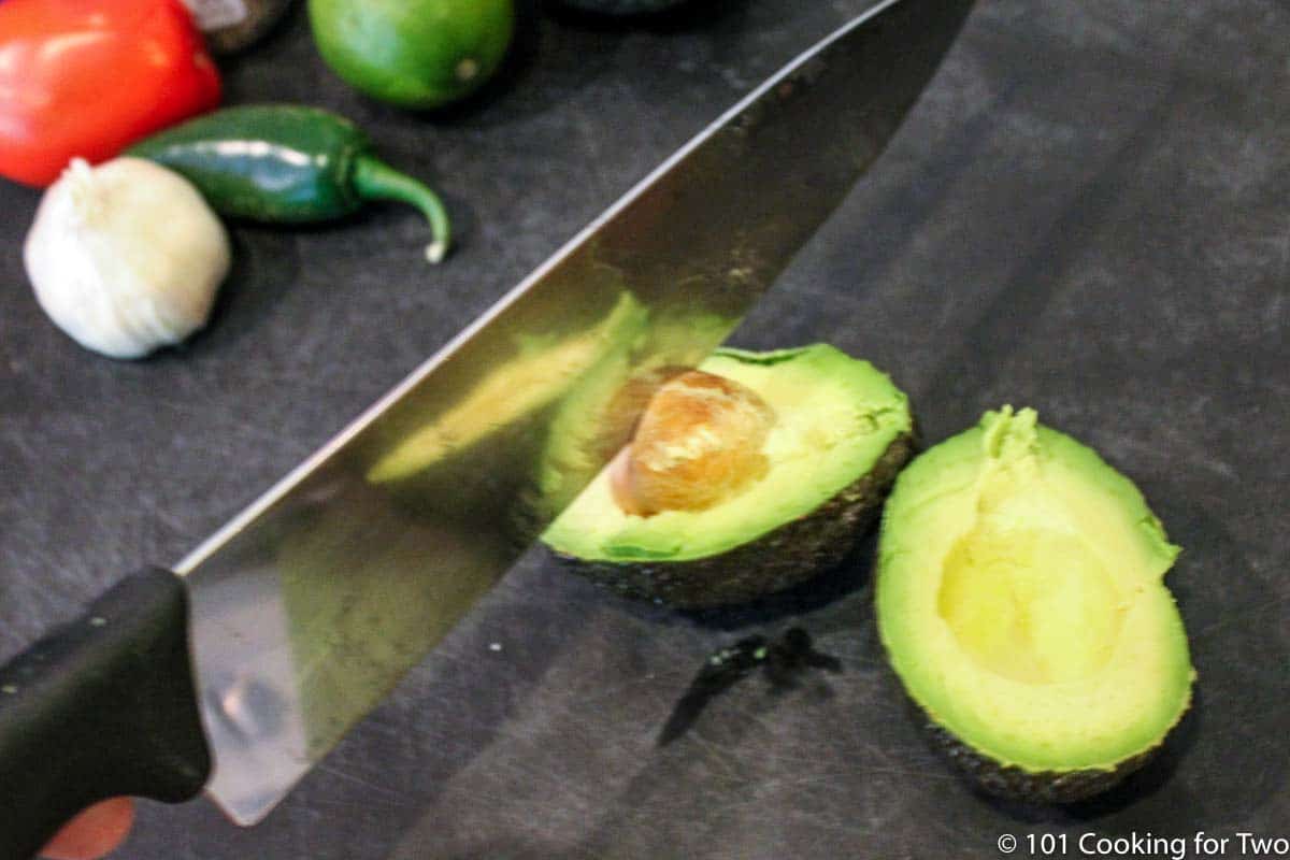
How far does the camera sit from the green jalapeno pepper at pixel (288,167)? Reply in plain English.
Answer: Along the camera's viewing axis, the green jalapeno pepper at pixel (288,167) is 20.0 inches out.
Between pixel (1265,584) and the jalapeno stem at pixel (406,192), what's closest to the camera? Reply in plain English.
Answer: Looking at pixel (1265,584) and the jalapeno stem at pixel (406,192), the camera sits closer to pixel (1265,584).
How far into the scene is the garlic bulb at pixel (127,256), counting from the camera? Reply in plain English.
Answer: Measured from the camera, the garlic bulb at pixel (127,256) is 19.0 inches away.
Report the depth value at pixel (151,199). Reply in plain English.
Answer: The depth of pixel (151,199) is 19.4 inches.
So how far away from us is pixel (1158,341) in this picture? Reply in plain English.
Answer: The distance between the camera and pixel (1158,341) comes out to 18.8 inches.
